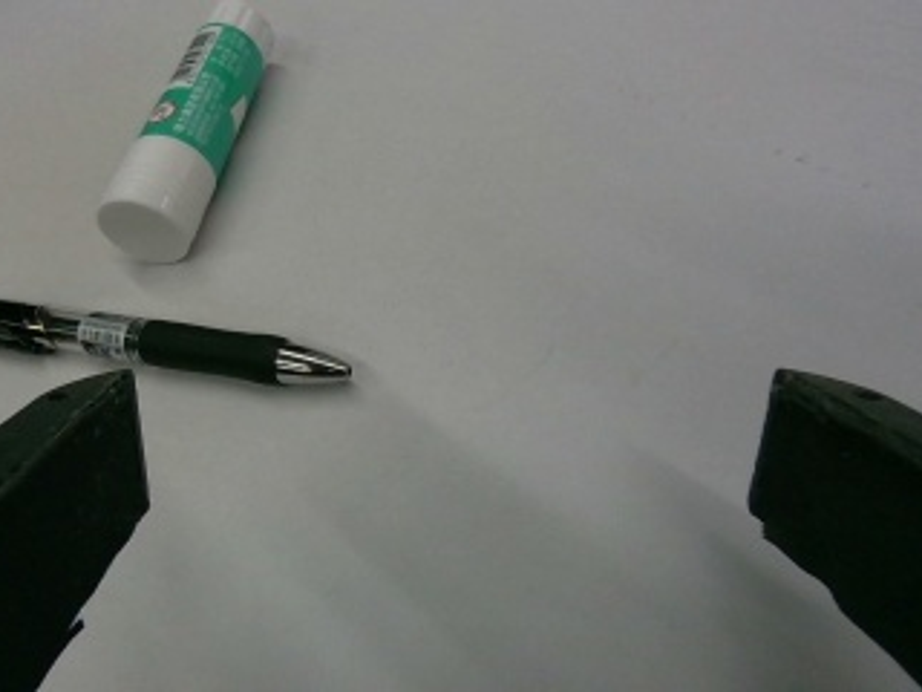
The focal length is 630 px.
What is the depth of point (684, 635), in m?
0.10
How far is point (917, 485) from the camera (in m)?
0.06
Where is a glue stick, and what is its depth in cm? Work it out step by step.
Position in the image: (162, 185)
Edge pixels: (152, 114), (228, 147)
Span in the image = sqrt((228 - 152)**2 + (147 - 114)**2) = 83 px
Physical span ~ 2.3 cm
Distance = focal length * physical span / span in the image = 630 * 2.3 / 83 = 17.5 cm
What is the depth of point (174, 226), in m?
0.17
